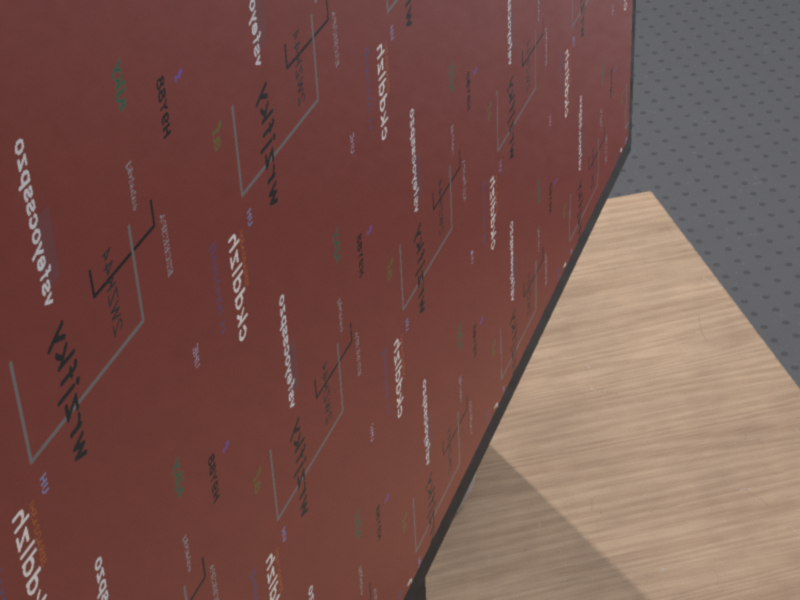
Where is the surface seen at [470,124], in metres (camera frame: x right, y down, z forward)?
(0.023, -0.056, 0.575)

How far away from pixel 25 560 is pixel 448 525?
308mm

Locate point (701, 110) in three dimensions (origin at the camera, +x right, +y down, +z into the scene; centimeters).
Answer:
(50.6, -31.8, 301.5)

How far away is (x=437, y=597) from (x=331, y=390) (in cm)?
34.8

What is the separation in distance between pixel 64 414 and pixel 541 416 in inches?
23.39

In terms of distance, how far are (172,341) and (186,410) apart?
0.066ft

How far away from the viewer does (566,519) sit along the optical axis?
0.85 metres

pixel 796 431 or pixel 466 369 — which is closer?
pixel 466 369

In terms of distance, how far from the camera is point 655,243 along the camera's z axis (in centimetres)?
104.6

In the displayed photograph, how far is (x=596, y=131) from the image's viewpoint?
75.9 cm

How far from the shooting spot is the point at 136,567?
38.4 centimetres

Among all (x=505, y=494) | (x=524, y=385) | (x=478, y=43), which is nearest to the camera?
(x=478, y=43)

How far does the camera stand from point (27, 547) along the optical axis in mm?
336

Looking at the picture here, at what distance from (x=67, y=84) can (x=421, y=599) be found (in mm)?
362

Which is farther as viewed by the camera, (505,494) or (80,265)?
(505,494)

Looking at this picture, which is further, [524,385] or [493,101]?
[524,385]

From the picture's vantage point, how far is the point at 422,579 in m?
0.61

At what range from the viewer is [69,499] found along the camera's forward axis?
349 mm

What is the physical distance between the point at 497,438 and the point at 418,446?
0.33m

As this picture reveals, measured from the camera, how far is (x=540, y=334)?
720 millimetres

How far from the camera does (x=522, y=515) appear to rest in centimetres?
85.7

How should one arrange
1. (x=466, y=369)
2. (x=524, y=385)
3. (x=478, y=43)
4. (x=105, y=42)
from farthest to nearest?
(x=524, y=385)
(x=466, y=369)
(x=478, y=43)
(x=105, y=42)

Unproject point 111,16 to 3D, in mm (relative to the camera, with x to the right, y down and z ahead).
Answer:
(-54, -53, 334)
